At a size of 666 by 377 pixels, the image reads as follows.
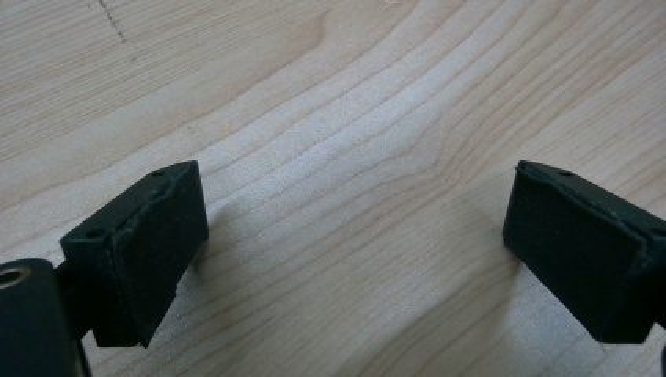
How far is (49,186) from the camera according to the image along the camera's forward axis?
104 millimetres

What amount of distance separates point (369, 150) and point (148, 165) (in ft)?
0.231

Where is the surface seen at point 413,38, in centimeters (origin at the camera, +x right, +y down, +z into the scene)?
(3.1, -5.7, 13.0)

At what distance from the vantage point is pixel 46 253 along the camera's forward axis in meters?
0.096

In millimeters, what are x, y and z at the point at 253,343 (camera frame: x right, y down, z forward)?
(-21, 40, 88)

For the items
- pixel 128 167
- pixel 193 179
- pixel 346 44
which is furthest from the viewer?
pixel 346 44

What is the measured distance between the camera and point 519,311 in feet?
0.300

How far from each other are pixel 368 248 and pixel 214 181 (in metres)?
0.051

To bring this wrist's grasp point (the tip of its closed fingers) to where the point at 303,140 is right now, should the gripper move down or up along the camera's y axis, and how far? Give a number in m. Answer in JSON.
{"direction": "up", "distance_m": 0.018}

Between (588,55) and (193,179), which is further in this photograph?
(588,55)

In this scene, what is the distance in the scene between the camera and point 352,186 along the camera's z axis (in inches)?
4.15

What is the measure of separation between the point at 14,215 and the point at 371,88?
0.386ft

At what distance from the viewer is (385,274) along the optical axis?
0.095 m

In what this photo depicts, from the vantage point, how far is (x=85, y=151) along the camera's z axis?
0.357ft

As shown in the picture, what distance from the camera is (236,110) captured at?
0.379 feet

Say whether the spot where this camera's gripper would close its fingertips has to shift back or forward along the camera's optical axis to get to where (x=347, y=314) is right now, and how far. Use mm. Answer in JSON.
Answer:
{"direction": "back", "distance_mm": 21}

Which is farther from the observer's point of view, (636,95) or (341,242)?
(636,95)

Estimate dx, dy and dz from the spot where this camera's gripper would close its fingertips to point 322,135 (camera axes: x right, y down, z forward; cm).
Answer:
(-1.3, -1.9, 0.1)

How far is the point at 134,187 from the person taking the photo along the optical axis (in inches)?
2.99

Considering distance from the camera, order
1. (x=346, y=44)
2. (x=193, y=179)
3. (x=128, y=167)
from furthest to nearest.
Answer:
(x=346, y=44)
(x=128, y=167)
(x=193, y=179)

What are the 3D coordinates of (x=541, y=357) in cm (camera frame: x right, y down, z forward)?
(5.4, 4.3, 8.7)

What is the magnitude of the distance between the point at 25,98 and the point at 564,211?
0.539ft

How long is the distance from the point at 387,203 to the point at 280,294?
0.133 ft

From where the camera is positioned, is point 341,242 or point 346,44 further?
point 346,44

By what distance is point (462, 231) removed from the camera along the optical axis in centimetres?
10.0

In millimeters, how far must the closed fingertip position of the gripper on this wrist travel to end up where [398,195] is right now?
12

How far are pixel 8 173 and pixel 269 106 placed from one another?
8.3cm
